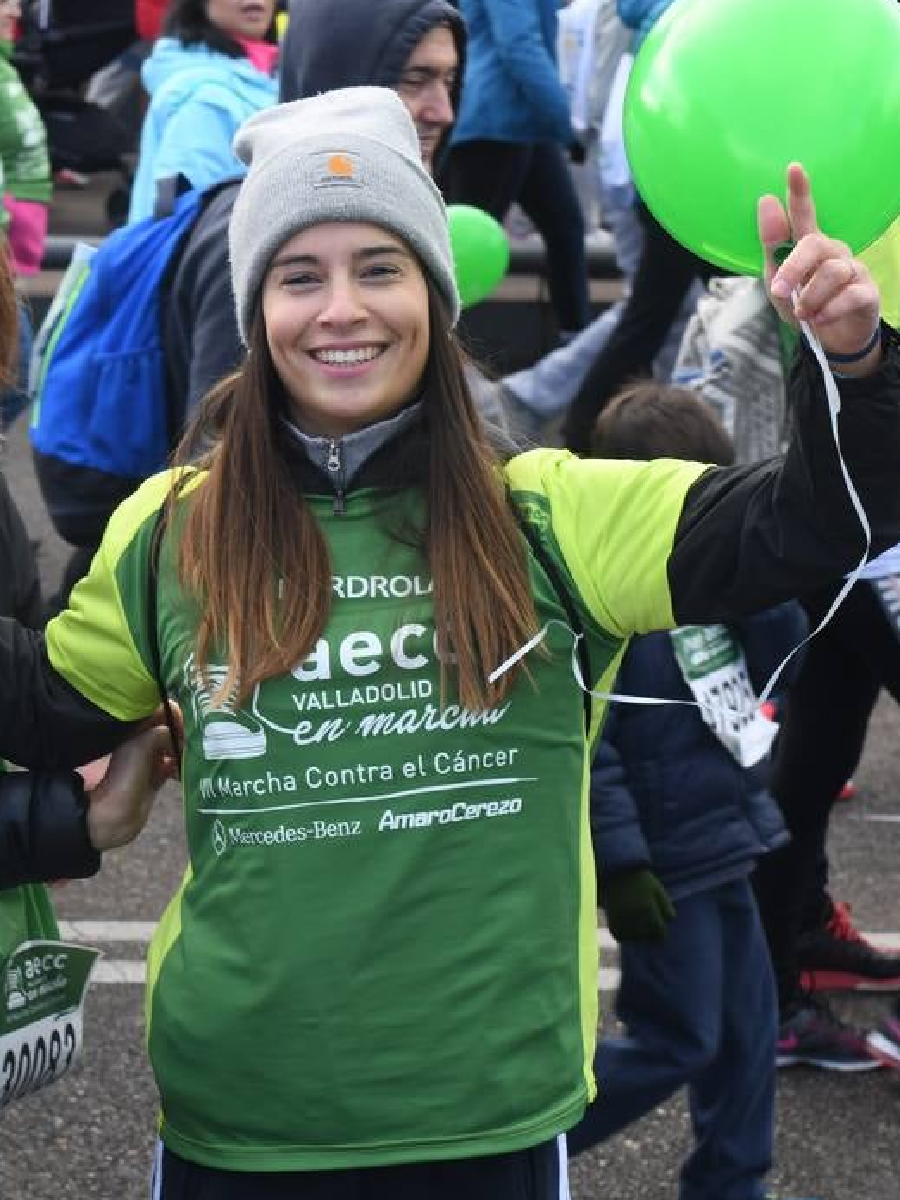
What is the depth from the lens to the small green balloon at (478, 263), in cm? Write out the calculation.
Edges: (457, 204), (472, 308)
True span across the line of sight ≈ 22.1 cm
Span in the image = √((472 - 457)² + (308 - 204)²) = 105 px
Focal length ≈ 2650 px
Depth = focal length × true span / span in the image = 2650 × 22.1 / 105 = 557.8 cm
